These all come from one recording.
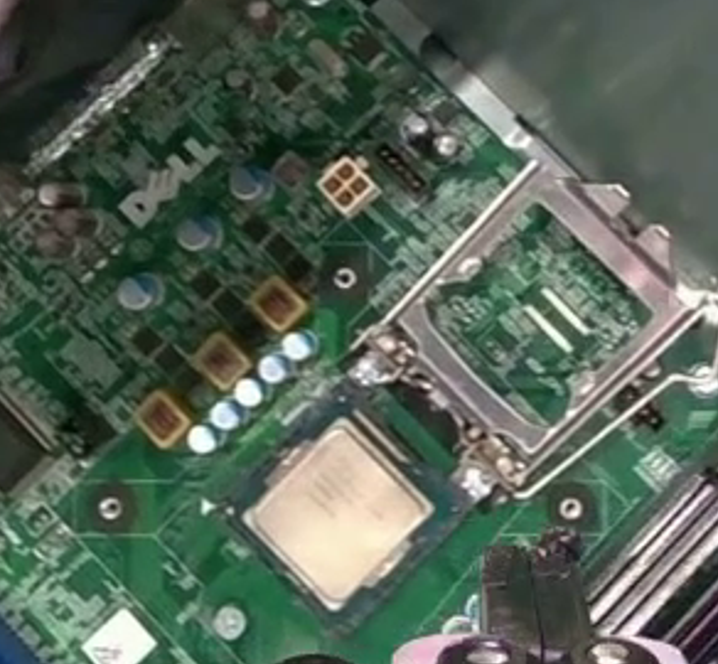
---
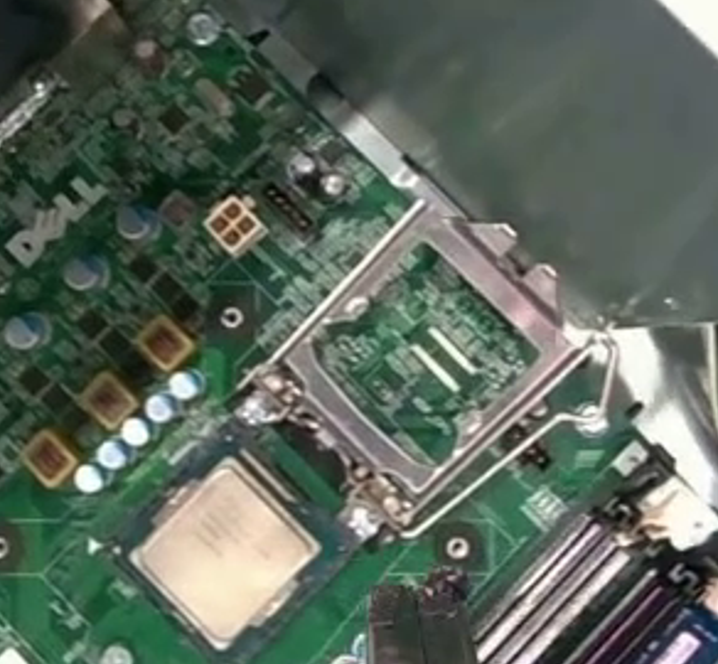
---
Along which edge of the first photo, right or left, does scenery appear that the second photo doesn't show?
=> left
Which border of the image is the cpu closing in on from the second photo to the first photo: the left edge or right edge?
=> right edge
